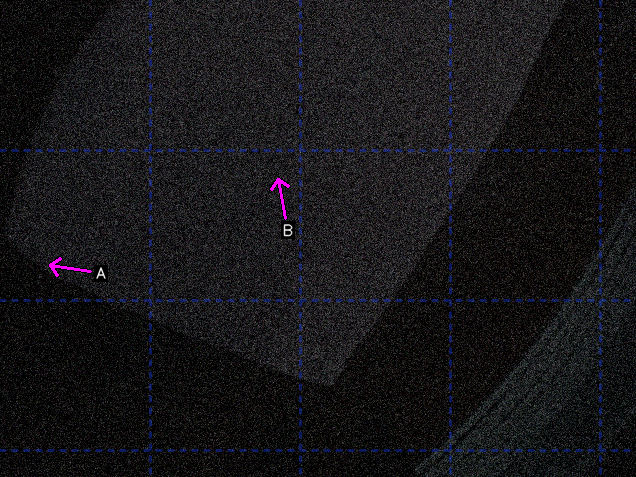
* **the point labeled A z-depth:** 9.9 centimetres
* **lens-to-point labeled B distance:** 11.9 centimetres
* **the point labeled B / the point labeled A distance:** 9.7 centimetres
